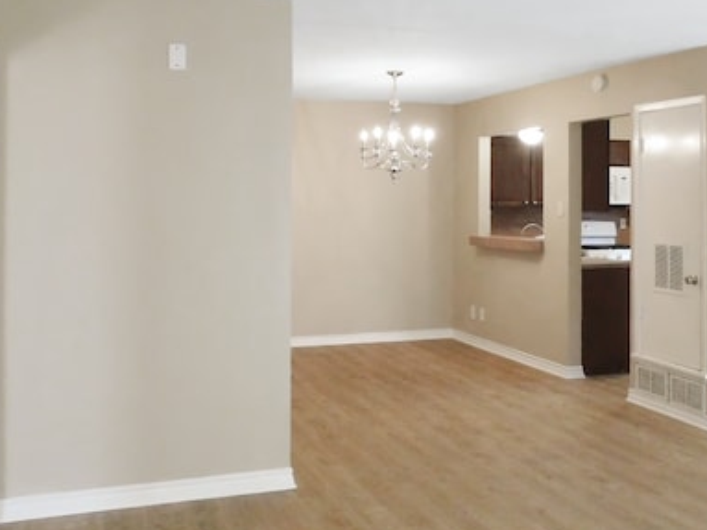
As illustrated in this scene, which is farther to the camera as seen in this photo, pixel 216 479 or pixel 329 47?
pixel 329 47

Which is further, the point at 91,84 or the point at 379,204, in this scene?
the point at 379,204

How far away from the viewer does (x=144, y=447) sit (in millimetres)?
3876

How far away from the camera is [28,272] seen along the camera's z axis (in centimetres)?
371

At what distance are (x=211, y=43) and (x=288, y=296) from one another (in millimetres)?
1301

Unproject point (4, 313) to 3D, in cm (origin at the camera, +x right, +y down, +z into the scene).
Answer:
(-158, 22, 368)

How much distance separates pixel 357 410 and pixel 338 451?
94cm

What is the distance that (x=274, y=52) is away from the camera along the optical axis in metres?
4.00

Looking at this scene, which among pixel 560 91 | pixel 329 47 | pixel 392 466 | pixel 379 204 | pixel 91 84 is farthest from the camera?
pixel 379 204

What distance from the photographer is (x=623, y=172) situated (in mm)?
8846

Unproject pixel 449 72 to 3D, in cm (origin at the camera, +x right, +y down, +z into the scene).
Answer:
(77, -153, 638)

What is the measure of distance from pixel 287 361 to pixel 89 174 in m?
1.31

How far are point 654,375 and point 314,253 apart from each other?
144 inches

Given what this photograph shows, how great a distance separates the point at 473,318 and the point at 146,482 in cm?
482

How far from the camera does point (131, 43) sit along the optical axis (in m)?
3.81

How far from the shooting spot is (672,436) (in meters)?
4.96

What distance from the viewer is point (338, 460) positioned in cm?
451

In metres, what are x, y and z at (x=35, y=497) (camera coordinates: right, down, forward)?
(-1.46, 1.07, 3.74)

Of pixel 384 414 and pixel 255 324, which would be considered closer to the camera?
pixel 255 324

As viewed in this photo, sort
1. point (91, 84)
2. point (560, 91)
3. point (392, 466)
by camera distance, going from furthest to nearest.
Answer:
point (560, 91) > point (392, 466) > point (91, 84)

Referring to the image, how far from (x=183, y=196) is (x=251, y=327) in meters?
0.73

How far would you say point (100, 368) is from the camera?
12.5 feet

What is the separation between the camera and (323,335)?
815 centimetres
